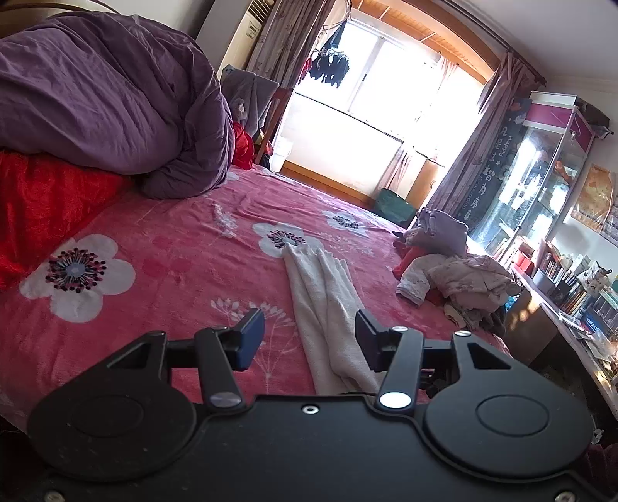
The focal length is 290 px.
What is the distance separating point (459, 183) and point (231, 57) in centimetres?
211.3

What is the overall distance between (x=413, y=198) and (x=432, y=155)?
0.647 metres

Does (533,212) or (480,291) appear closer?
(480,291)

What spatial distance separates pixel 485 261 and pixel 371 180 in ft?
10.093

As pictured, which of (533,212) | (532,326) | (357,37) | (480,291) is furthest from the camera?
(357,37)

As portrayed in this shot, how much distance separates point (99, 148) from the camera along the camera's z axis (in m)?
0.430

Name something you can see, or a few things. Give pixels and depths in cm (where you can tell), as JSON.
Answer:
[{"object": "white garment", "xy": [328, 309], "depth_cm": 56.2}, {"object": "pink blanket", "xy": [174, 239], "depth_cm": 58.3}, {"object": "window", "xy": [386, 97]}]

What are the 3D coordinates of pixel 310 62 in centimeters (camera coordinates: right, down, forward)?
(0.0, -176.2, 229.9)

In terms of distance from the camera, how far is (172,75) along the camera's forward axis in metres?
0.593

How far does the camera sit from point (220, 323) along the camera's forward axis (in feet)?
1.496

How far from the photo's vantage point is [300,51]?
1878mm

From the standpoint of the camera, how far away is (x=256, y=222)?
83.5 centimetres

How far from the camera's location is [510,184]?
1858 millimetres

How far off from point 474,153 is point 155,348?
267.5 centimetres

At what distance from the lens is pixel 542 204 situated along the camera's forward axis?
1.555 m

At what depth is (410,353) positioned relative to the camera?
0.268 ft

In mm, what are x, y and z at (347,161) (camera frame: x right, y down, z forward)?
(479, -1149, 3613)

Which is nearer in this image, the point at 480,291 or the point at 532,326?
the point at 480,291
